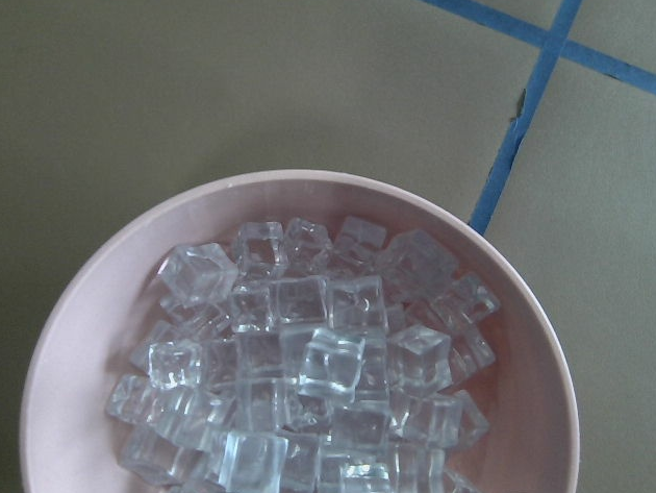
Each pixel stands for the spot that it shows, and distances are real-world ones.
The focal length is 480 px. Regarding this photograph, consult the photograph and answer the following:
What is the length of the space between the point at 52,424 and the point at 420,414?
148mm

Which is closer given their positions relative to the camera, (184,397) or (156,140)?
(184,397)

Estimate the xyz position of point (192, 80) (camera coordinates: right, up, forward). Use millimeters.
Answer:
(-75, 92, 266)

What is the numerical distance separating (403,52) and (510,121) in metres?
0.07

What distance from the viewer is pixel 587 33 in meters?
0.26

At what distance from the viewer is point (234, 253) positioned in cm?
22.2

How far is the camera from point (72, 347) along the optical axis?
18.7 cm

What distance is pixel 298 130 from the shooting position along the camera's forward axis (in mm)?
266

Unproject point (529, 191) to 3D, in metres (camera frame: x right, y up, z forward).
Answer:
(0.111, 0.030, 0.266)

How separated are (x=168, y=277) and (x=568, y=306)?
21.3cm

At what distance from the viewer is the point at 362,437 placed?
0.21 metres

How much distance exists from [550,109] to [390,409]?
0.596ft

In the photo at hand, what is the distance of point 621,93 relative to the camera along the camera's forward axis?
262mm

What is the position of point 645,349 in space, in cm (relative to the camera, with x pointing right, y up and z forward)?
(17.8, -5.8, 26.9)

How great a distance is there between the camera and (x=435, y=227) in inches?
7.16

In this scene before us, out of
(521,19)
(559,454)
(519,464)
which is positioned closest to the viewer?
(559,454)

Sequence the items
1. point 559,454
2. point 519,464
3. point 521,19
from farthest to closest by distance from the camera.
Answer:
point 521,19 → point 519,464 → point 559,454

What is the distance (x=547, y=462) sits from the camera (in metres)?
0.18

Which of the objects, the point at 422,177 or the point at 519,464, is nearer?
the point at 519,464

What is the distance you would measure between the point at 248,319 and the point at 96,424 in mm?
81

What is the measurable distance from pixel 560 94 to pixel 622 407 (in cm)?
17.8

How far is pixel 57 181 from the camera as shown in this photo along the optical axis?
0.27m

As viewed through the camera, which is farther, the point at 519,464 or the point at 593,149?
the point at 593,149
